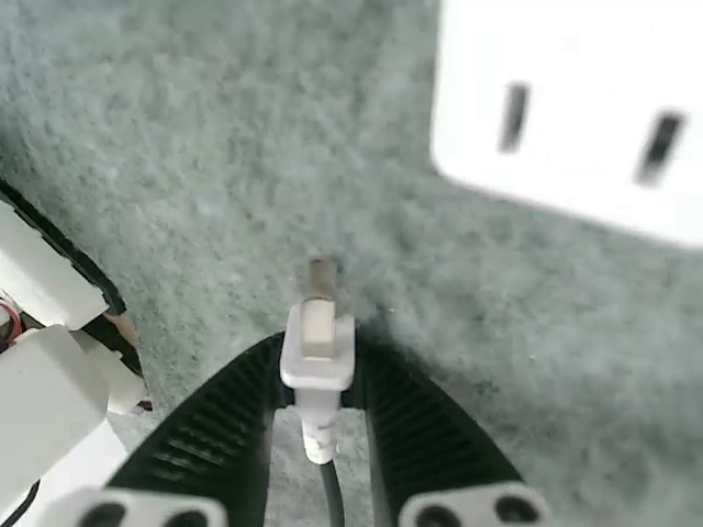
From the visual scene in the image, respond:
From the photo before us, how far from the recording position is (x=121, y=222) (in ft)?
0.463

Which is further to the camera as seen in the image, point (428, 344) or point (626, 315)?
point (428, 344)

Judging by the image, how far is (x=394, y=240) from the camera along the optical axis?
89mm

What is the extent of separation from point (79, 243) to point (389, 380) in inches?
4.87

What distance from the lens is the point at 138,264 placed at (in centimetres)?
15.1

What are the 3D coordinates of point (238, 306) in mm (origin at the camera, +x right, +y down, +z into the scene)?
(-34, 12, 135)

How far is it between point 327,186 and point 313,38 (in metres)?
0.025

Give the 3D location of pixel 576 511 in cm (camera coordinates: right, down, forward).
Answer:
(4.6, 5.3, 10.6)

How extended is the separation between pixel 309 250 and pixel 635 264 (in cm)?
6.1

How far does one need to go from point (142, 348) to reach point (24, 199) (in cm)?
6.8

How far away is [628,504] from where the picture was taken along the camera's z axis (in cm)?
9.6

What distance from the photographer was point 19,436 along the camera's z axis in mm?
166

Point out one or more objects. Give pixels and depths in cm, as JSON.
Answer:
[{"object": "two-prong plug", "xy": [315, 331], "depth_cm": 10.0}]

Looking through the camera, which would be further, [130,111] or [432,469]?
[130,111]

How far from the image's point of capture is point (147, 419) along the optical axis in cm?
25.4

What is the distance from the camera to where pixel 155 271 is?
0.148 m

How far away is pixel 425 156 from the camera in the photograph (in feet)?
0.249

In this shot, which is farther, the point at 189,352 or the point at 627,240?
the point at 189,352
